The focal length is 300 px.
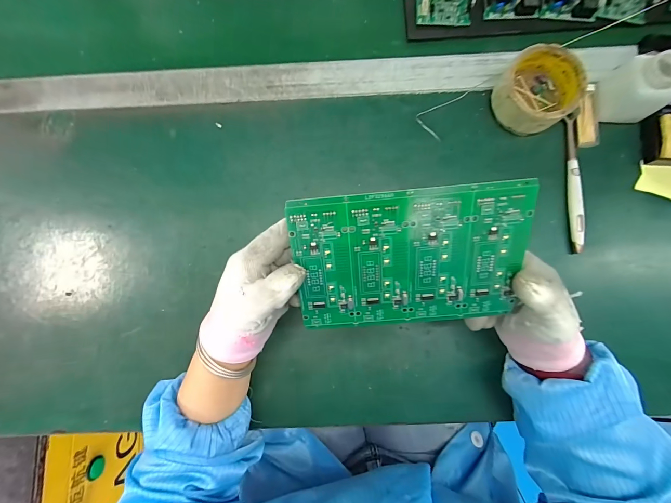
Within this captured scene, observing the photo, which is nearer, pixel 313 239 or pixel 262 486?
pixel 313 239

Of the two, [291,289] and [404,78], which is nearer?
[291,289]

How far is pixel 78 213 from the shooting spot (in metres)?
0.384

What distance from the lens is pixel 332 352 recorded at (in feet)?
1.167

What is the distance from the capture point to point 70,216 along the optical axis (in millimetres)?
384

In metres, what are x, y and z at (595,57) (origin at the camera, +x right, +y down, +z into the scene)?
(0.328, -0.244, 0.381)

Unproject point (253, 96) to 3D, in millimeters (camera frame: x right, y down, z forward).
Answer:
(-105, -200, 392)

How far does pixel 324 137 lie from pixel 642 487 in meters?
0.473

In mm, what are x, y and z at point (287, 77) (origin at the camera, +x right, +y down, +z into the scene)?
(-61, -225, 392)

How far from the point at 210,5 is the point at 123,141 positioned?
225mm

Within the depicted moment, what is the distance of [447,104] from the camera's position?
0.380 m

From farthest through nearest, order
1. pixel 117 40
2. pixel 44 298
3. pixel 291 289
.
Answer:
pixel 117 40, pixel 44 298, pixel 291 289

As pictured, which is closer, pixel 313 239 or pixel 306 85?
pixel 313 239

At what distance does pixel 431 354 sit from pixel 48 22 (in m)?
0.680

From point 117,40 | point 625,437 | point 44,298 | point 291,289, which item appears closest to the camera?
point 291,289

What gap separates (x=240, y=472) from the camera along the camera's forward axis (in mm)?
297

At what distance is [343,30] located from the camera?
0.410m

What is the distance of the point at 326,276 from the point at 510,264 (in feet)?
0.486

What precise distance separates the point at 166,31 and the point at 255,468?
2.086 ft

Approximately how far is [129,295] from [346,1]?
482 millimetres

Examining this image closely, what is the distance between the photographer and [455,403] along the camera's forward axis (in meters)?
0.345

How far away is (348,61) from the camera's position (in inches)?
15.69

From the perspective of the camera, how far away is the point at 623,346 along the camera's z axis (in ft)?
1.396
